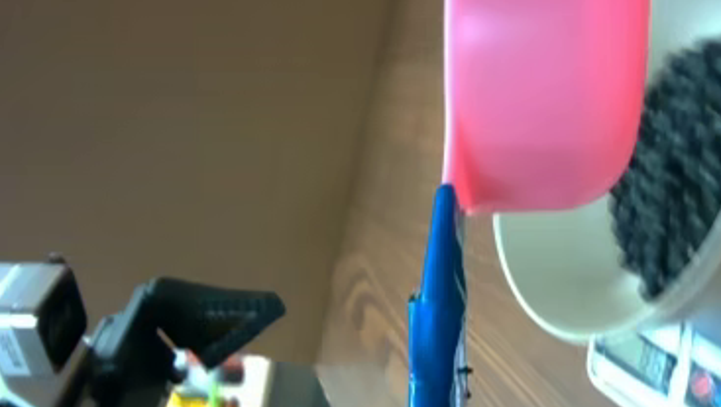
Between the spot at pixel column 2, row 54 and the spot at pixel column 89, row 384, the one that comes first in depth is the spot at pixel column 89, row 384.
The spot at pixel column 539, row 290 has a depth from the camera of 0.294 m.
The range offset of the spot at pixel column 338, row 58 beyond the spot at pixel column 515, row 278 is 0.701 m.
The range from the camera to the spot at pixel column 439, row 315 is 0.084 m.
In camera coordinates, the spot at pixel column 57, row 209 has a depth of 0.966 m.
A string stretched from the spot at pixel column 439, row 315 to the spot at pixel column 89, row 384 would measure 0.312 m.
